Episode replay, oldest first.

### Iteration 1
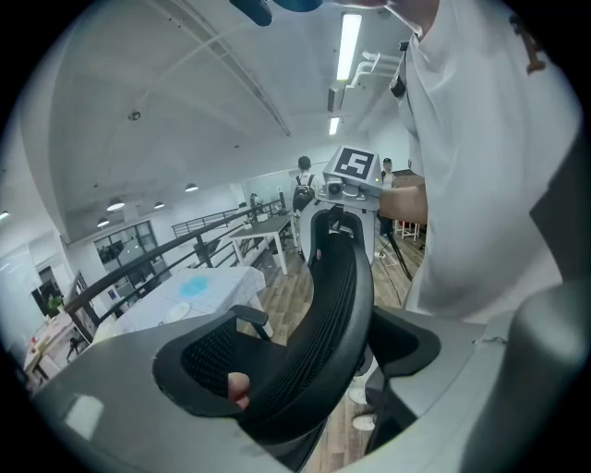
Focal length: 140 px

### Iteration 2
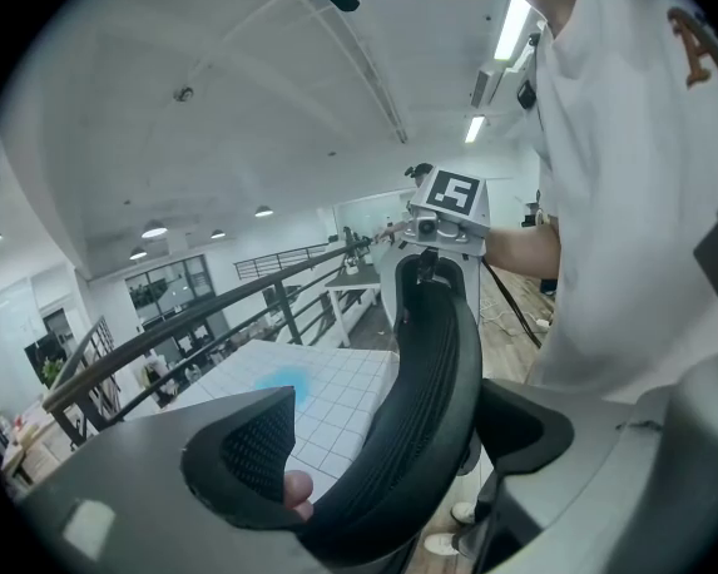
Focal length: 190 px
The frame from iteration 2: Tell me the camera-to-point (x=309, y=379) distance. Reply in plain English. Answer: The depth is 0.68m.
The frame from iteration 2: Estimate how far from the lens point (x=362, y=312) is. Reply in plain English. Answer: Roughly 2.89m.
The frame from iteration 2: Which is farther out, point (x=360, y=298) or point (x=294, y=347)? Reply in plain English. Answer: It would be point (x=360, y=298).
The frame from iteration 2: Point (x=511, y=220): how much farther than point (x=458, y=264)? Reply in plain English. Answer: It's 3.96m farther away.
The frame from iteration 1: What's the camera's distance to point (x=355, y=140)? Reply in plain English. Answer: Point (x=355, y=140) sits about 4.64m away.
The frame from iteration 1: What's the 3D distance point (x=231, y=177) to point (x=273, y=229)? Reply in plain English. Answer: ~5.05m
